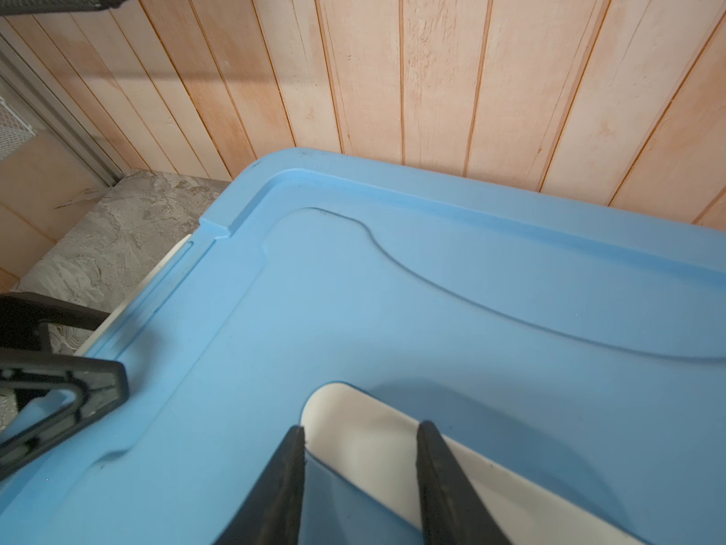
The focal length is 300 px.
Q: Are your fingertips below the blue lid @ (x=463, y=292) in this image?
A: yes
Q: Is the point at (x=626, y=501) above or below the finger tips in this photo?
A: below
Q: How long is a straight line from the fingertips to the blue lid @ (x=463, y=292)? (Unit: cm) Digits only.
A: 6.6
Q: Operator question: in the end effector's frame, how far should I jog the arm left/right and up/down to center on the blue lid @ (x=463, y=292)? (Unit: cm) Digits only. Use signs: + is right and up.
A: 4.3, 2.4
